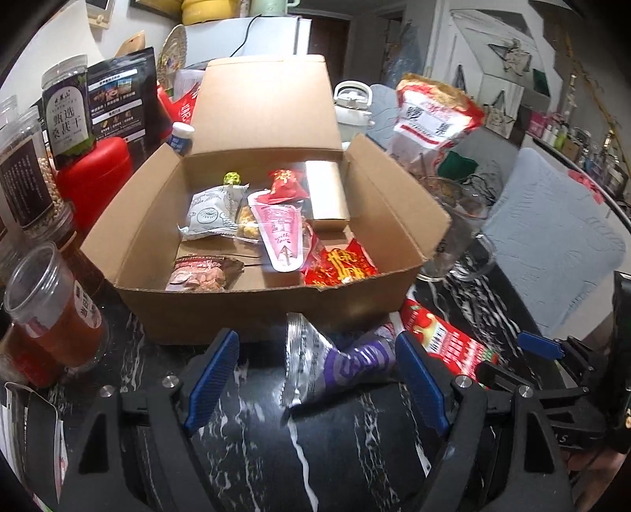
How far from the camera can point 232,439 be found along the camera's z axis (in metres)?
0.14

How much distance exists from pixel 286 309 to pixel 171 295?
0.08 m

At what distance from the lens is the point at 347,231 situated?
32.1 centimetres

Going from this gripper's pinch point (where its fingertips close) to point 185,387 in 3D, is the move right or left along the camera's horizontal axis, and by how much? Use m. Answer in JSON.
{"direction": "left", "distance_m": 0.045}

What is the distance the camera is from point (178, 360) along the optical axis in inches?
7.15

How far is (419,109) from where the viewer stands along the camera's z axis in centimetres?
31.0

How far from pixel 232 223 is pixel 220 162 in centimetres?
11.1

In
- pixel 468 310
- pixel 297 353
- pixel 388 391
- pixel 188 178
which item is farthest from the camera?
pixel 188 178

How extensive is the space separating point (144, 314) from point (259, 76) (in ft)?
1.32

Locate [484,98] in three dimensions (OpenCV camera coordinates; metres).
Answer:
(1.570, -1.553, 1.399)

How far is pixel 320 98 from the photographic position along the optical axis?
0.33 metres

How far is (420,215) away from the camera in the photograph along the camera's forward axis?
0.19 metres

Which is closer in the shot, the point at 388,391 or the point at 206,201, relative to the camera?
the point at 388,391

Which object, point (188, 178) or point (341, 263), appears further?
point (188, 178)

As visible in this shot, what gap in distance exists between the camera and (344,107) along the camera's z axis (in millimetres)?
495

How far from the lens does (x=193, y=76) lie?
0.36 meters

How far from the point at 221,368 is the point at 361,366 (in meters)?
0.10

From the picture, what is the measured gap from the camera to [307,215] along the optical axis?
295 millimetres

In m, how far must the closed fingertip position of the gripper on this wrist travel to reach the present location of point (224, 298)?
0.06

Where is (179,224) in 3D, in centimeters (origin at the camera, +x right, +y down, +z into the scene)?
(-17.3, -5.4, 27.4)

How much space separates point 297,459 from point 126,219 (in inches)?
9.31

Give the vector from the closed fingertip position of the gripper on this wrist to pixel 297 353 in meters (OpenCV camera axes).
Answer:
(-0.011, 0.022, 0.021)

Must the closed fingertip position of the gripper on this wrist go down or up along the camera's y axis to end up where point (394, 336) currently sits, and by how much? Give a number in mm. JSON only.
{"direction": "down", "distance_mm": 25}

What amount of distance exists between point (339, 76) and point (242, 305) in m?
3.97

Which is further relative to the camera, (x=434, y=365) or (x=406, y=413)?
(x=406, y=413)

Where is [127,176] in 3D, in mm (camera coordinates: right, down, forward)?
(-212, -102, 201)

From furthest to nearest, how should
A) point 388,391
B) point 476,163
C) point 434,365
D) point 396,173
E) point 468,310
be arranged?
point 476,163 > point 468,310 > point 396,173 > point 388,391 > point 434,365
